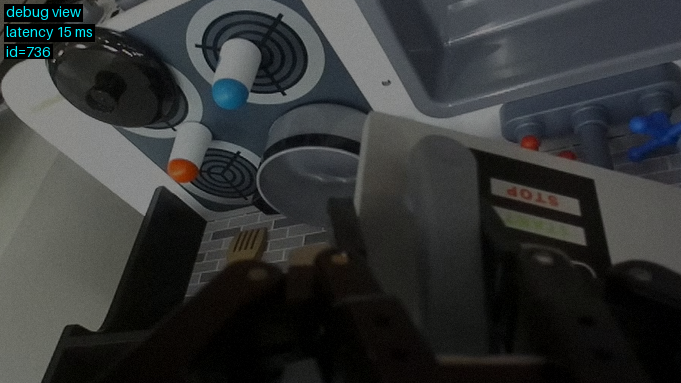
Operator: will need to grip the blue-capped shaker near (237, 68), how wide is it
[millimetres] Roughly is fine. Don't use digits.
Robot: Thirty-three millimetres
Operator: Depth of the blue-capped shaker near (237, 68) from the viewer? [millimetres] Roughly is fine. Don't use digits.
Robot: Four hundred fifty millimetres
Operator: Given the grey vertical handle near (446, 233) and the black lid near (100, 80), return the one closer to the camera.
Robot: The grey vertical handle
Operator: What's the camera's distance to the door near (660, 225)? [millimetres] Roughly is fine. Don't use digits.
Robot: Two hundred millimetres
